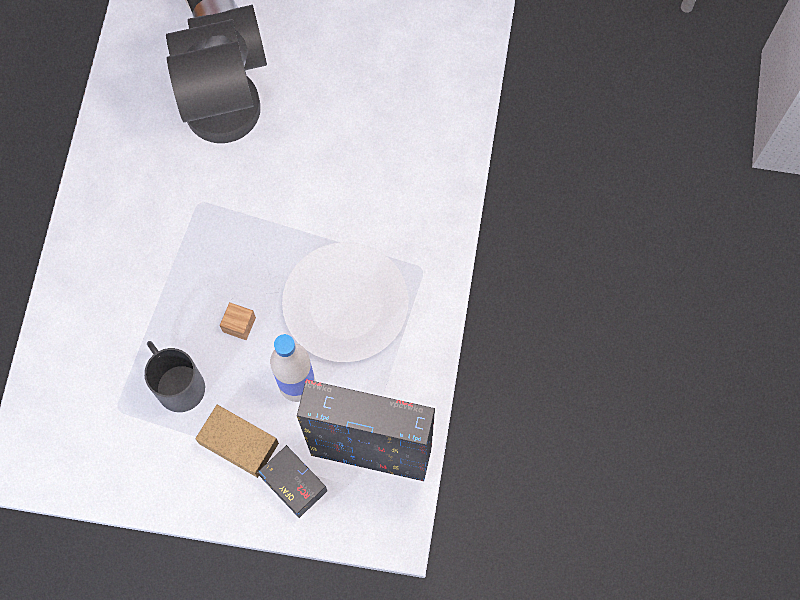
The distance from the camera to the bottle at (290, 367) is 1.9m.
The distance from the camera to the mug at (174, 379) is 2.1m.
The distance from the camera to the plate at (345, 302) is 2.1m.
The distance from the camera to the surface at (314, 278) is 2.1m.
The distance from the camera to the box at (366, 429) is 1.8m.
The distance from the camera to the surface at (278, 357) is 1.9m.
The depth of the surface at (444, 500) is 2.6m.
